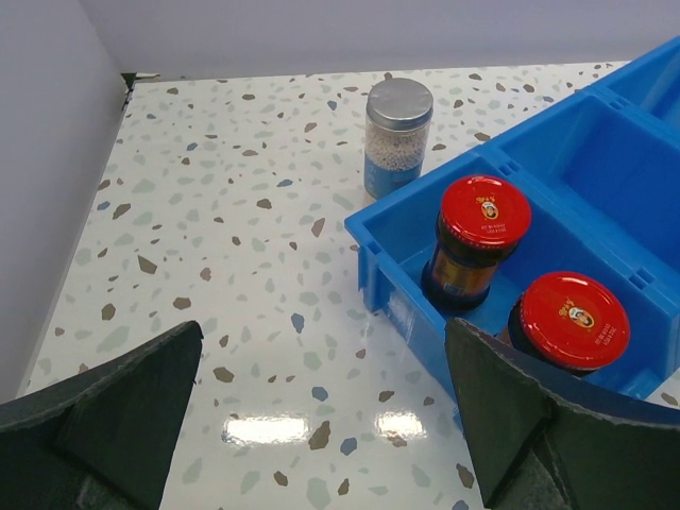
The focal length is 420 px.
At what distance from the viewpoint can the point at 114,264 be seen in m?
0.452

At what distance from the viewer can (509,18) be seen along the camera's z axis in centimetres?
59.4

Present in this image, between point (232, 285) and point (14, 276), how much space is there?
21.9cm

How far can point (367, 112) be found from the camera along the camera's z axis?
1.196 feet

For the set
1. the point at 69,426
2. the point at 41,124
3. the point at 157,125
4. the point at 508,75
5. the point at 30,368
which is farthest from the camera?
the point at 508,75

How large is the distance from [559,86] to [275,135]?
0.414m

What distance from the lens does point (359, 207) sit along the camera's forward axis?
1.594 feet

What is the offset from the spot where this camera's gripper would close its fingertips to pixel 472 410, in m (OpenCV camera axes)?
(0.044, 0.019, -0.030)

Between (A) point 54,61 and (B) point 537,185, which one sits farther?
(A) point 54,61

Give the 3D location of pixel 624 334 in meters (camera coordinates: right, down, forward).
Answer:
(0.172, 0.047, 0.255)

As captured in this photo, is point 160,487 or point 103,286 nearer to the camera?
point 160,487

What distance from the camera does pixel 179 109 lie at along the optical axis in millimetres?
585

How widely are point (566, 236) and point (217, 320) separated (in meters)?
0.329

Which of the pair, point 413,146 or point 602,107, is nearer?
point 413,146

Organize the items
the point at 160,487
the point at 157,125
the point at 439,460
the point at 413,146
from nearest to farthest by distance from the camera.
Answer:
the point at 160,487 < the point at 439,460 < the point at 413,146 < the point at 157,125

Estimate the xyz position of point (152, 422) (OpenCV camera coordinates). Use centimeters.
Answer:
(-5.2, 4.4, 10.9)

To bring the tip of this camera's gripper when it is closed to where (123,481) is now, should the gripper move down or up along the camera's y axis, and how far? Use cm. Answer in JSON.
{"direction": "down", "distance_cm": 2.7}

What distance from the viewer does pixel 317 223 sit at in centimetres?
47.5

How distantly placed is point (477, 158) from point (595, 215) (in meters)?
0.198

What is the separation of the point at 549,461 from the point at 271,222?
0.428m

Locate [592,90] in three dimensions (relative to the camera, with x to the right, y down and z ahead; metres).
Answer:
(0.250, -0.171, 0.417)

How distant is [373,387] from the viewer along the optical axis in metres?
0.378

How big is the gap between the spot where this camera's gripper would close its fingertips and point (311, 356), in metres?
0.256

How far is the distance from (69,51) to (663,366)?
716 millimetres

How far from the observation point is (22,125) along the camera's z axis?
0.440m

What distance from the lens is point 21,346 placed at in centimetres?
41.2

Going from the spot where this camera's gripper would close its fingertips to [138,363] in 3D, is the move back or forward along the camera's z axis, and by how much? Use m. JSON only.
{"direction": "back", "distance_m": 0.044}
